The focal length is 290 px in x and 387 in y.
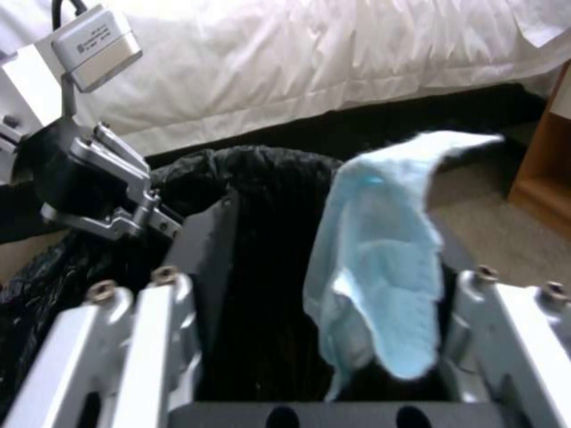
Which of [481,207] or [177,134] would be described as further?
[481,207]

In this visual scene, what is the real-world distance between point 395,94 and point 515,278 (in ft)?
1.834

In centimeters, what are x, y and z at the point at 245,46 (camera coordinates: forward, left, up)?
(54.3, 8.0, 23.9)

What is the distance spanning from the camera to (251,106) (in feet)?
1.920

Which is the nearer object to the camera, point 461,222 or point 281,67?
point 281,67

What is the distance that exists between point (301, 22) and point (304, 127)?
18.1cm

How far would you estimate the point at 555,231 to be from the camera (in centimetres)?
100.2

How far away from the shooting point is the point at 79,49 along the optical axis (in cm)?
23.5

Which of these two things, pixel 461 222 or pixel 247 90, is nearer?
pixel 247 90

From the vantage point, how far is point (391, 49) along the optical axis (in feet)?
2.195

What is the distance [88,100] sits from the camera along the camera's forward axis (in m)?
0.459

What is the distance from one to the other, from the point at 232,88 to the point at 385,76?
0.371 meters

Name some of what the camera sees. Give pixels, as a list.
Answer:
- blue mask (380, 274)

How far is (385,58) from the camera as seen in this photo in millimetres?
672

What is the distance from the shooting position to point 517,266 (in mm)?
881

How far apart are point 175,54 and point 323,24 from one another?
0.986 ft

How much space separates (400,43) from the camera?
674 millimetres

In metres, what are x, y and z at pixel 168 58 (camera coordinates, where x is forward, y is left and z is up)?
(0.490, 0.205, 0.201)
